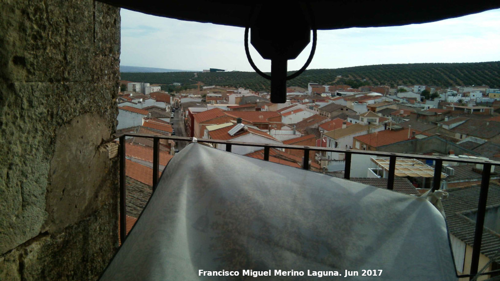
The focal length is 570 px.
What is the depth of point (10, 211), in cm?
316.9
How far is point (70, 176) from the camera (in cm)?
327.2
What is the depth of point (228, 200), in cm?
306.6
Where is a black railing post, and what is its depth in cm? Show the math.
Pixel: (480, 218)
Opposite edges: (472, 279), (487, 164)
Apparent size = sqrt((487 - 472)^2 + (279 - 164)^2) = 116 px
True size: about 67.2 cm
Depth = focal length * true size / apparent size = 570 * 67.2 / 116 = 330.2 cm
